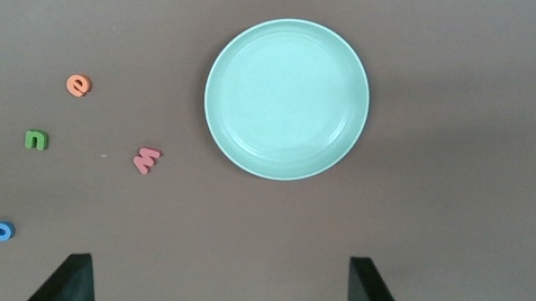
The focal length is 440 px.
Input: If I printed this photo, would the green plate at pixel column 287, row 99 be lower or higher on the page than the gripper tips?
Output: higher
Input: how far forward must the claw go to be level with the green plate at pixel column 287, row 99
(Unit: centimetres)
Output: approx. 38.5 cm
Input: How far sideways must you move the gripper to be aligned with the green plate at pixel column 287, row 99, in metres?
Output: right: 0.056 m
